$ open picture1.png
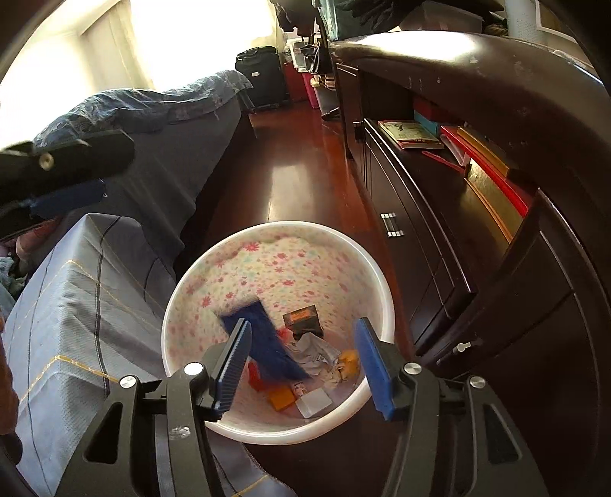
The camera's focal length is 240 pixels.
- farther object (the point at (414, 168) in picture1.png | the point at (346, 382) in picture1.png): The point at (414, 168) in picture1.png.
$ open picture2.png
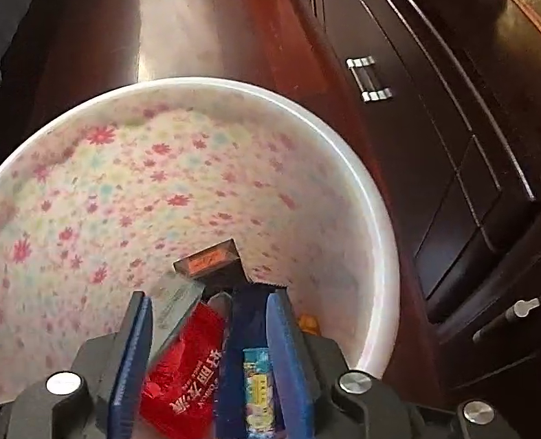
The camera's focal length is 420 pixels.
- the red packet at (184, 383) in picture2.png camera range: 0.32 meters.
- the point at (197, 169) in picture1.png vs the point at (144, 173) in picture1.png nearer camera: The point at (144, 173) in picture1.png.
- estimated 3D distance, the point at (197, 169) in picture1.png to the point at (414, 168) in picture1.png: 0.86 meters.
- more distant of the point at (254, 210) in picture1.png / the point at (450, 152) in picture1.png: The point at (254, 210) in picture1.png.
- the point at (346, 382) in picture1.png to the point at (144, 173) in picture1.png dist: 0.76 meters.
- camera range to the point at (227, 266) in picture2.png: 0.35 meters.
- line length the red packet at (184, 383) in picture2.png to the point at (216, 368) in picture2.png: 0.03 meters.
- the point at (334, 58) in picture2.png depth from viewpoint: 0.75 meters.
